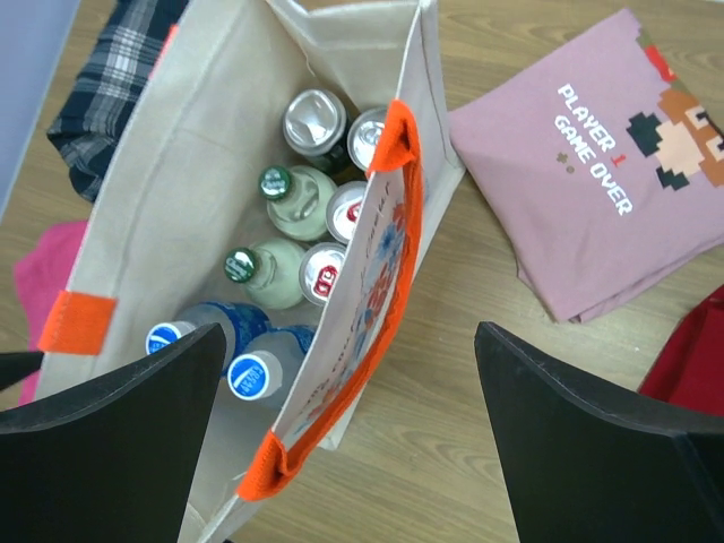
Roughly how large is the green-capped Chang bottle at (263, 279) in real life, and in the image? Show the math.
True size ≈ 5.7 cm
Edges: (263, 306), (265, 241)
Size in the image = sqrt((265 - 263)^2 + (306 - 241)^2) = 65 px
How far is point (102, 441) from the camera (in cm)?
8.1
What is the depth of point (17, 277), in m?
0.54
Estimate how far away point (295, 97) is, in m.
0.36
